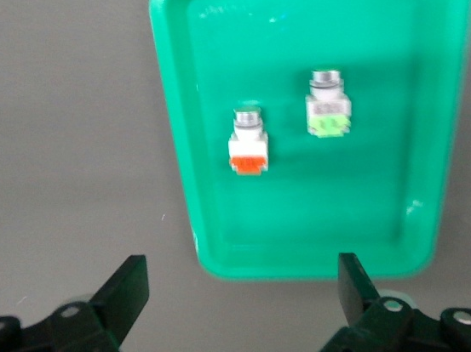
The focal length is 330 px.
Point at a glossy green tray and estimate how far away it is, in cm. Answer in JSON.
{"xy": [244, 28], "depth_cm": 30.4}
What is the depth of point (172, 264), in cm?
42.7
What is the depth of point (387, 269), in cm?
37.6
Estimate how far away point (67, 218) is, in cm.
40.6
